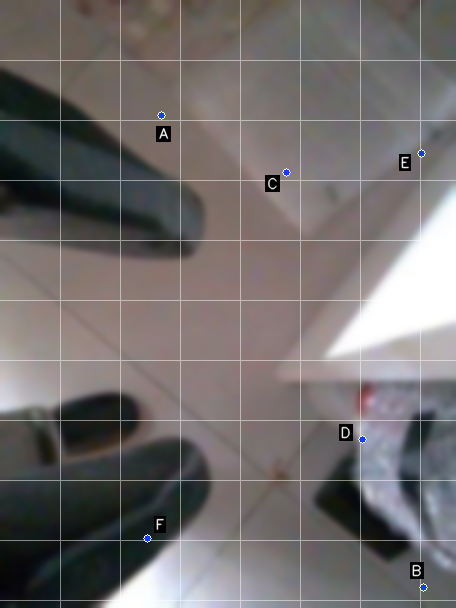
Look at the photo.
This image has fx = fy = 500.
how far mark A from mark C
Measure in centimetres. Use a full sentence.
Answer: As the crow flies, mark A to mark C is 18.8 cm.
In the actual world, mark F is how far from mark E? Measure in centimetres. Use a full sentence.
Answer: The straight-line distance between mark F and mark E is 71.2 cm.
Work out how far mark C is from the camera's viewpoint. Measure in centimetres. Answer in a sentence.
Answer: The distance between the camera and mark C comes out to 67.6 cm.
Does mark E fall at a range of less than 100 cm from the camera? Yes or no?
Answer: Yes
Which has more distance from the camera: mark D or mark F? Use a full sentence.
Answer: Between mark F and mark D, the more distant from the lens is mark D.
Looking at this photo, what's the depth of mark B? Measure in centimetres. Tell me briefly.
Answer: Mark B appears at a camera distance of 61.3 cm.
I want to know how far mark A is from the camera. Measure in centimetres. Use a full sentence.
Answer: From where the picture was taken, mark A is about 68.5 cm away.
